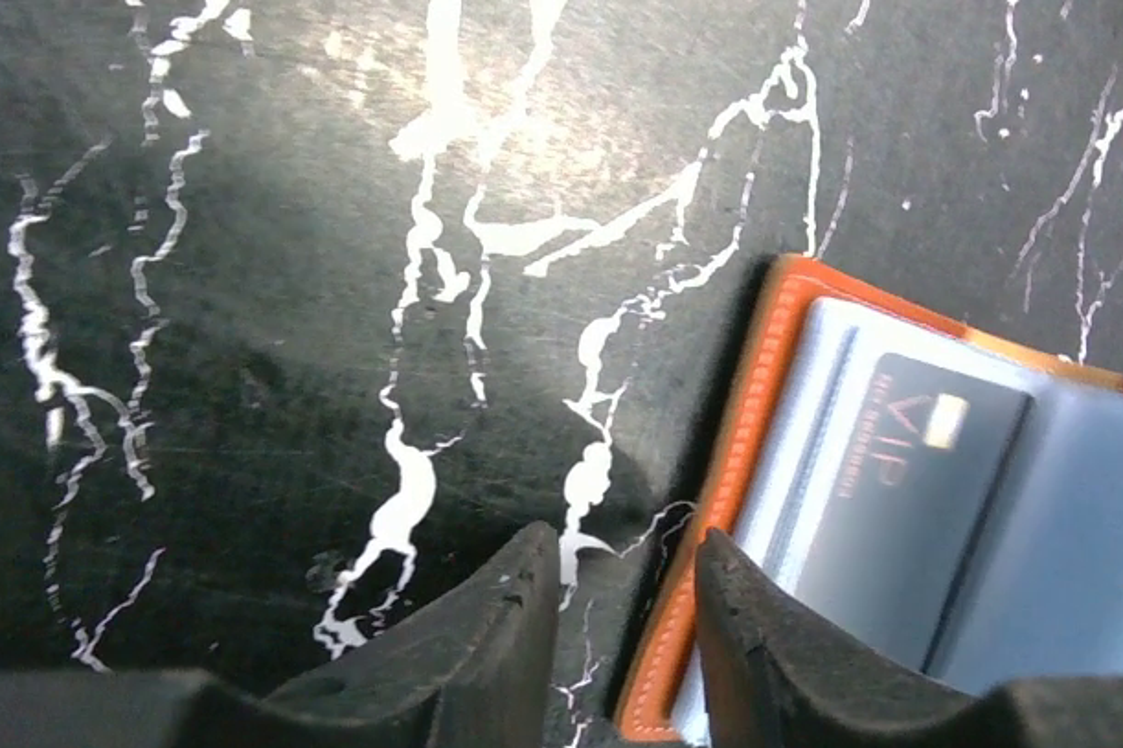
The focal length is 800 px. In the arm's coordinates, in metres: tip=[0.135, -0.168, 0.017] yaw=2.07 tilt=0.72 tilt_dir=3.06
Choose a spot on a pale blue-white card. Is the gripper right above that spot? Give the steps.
Pale blue-white card: pixel (807, 462)
Going straight down, the gripper lands at: (604, 529)
Gap right in the image: about 0.039 m
Gap up in the image: about 0.012 m
Image right, in the arm's axes = (cos(yaw), sin(yaw)) = (cos(2.07), sin(2.07)) = (-0.479, 0.878)
Image up, in the arm's axes = (-sin(yaw), cos(yaw)) = (-0.878, -0.479)
Move = gap right * image right + gap up * image up = 0.039 * (-0.479, 0.878) + 0.012 * (-0.878, -0.479) = (-0.029, 0.028) m
Goal = tip + move = (0.135, -0.168) + (-0.029, 0.028) = (0.106, -0.140) m
Distance to move = sqrt((-0.029)^2 + 0.028^2) = 0.040 m
Lined up (within 0.02 m)? 0.040 >= 0.02, so no
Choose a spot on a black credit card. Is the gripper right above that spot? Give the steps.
Black credit card: pixel (927, 498)
Going straight down, the gripper lands at: (604, 529)
Gap right in the image: about 0.068 m
Gap up in the image: about 0.000 m
Image right, in the arm's axes = (cos(yaw), sin(yaw)) = (cos(2.07), sin(2.07)) = (-0.479, 0.878)
Image up, in the arm's axes = (-sin(yaw), cos(yaw)) = (-0.878, -0.479)
Move = gap right * image right + gap up * image up = 0.068 * (-0.479, 0.878) + 0.000 * (-0.878, -0.479) = (-0.033, 0.060) m
Goal = tip + move = (0.135, -0.168) + (-0.033, 0.060) = (0.102, -0.108) m
Distance to move = sqrt((-0.033)^2 + 0.060^2) = 0.068 m
Lined up (within 0.02 m)? 0.068 >= 0.02, so no
